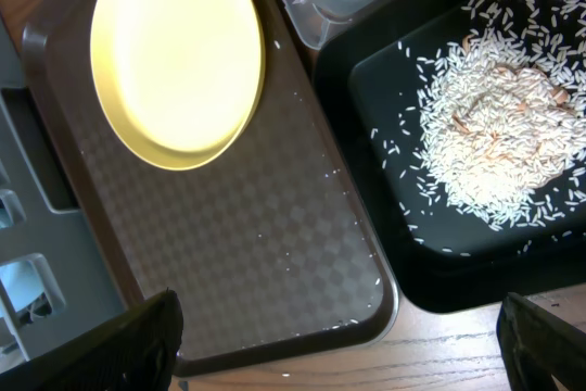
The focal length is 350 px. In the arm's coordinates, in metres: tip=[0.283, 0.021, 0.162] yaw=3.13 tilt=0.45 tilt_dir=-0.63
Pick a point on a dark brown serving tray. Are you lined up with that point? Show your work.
Dark brown serving tray: at (241, 232)
Going straight down, the gripper lands at: (425, 204)
Gap right in the image: about -0.161 m
Gap up in the image: about -0.039 m
Image right, in the arm's axes = (cos(yaw), sin(yaw)) = (cos(3.13), sin(3.13)) = (-1.000, 0.012)
Image up, in the arm's axes = (-sin(yaw), cos(yaw)) = (-0.012, -1.000)
Move = gap right * image right + gap up * image up = -0.161 * (-1.000, 0.012) + (-0.039) * (-0.012, -1.000) = (0.161, 0.037) m
Goal = tip + move = (0.283, 0.021) + (0.161, 0.037) = (0.444, 0.058) m
Distance to move = sqrt(0.161^2 + 0.037^2) = 0.165 m
Lined up (within 0.02 m)? 0.165 >= 0.02, so no
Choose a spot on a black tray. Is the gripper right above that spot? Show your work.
Black tray: at (366, 71)
Going straight down, the gripper lands at: (425, 204)
Gap right in the image: about -0.045 m
Gap up in the image: about 0.093 m
Image right, in the arm's axes = (cos(yaw), sin(yaw)) = (cos(3.13), sin(3.13)) = (-1.000, 0.012)
Image up, in the arm's axes = (-sin(yaw), cos(yaw)) = (-0.012, -1.000)
Move = gap right * image right + gap up * image up = -0.045 * (-1.000, 0.012) + 0.093 * (-0.012, -1.000) = (0.044, -0.094) m
Goal = tip + move = (0.283, 0.021) + (0.044, -0.094) = (0.327, -0.073) m
Distance to move = sqrt(0.044^2 + (-0.094)^2) = 0.104 m
Lined up (within 0.02 m)? 0.104 >= 0.02, so no
